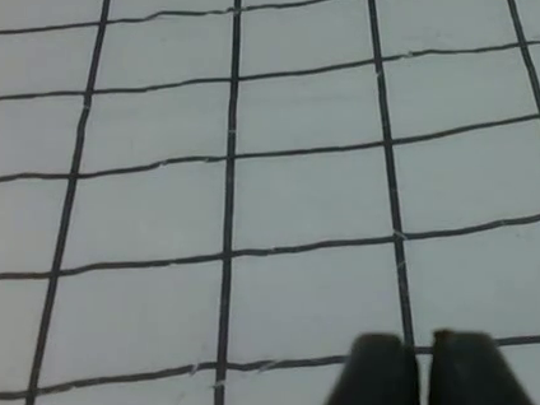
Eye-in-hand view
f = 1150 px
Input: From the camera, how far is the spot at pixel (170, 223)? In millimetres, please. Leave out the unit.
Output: 329
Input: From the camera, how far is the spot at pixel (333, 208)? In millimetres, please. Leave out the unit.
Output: 325
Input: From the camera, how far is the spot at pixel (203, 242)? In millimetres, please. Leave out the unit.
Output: 323
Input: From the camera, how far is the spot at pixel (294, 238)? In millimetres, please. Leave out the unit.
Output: 319
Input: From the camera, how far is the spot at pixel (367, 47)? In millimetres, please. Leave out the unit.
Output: 375
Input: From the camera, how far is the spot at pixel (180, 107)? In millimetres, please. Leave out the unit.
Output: 365
